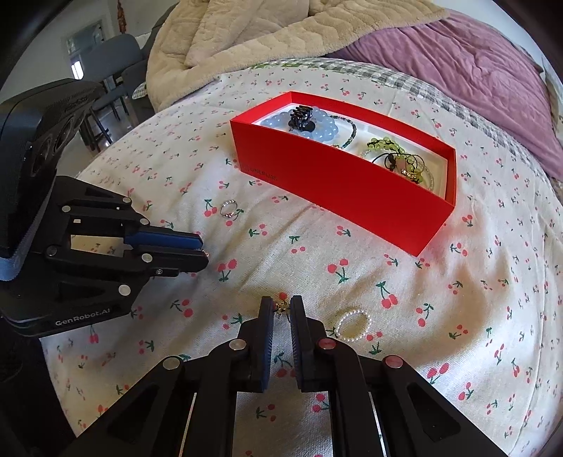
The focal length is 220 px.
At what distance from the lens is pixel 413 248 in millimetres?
136

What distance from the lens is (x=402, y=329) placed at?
0.109 meters

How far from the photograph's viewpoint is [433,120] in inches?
8.94

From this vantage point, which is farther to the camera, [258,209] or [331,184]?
[258,209]

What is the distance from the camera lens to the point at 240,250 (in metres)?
0.151

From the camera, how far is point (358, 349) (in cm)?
10.8

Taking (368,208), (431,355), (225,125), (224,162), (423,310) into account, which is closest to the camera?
(431,355)

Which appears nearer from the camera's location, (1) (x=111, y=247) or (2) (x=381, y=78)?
(1) (x=111, y=247)

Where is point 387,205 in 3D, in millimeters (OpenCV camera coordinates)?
(68, -27, 127)

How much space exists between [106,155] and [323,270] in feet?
1.499

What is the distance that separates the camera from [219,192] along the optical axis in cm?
18.5

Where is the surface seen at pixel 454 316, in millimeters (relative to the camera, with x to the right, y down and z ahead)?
(113, 46, 104)

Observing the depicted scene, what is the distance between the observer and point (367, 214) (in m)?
0.144

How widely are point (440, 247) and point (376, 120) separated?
127 mm

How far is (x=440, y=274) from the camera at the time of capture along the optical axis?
12.9 cm

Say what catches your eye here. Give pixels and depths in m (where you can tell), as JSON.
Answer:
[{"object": "silver ring", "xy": [228, 210]}, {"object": "red box", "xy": [337, 197], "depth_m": 0.150}, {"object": "purple blanket", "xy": [457, 70]}, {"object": "beige quilt", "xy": [267, 42]}, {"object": "black hair clip", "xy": [300, 117], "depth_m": 0.164}, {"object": "pearl ring", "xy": [353, 324]}]

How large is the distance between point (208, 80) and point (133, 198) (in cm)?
44.3

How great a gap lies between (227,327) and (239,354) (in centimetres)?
5.3
